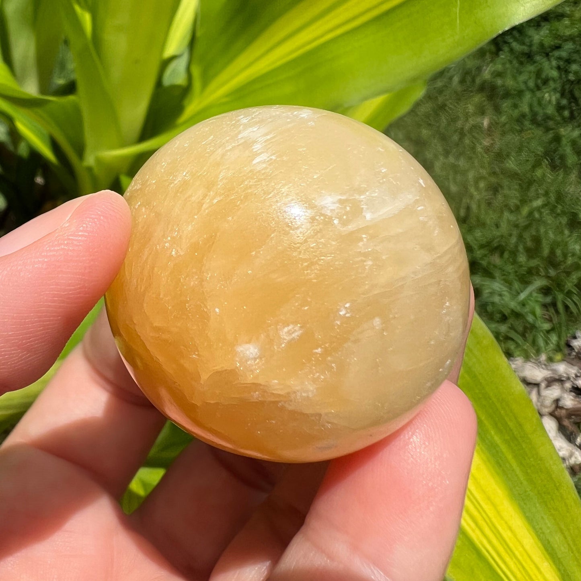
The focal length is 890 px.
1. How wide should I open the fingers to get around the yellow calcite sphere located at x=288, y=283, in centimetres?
5.0 cm
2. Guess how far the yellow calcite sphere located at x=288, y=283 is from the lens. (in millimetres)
120 mm
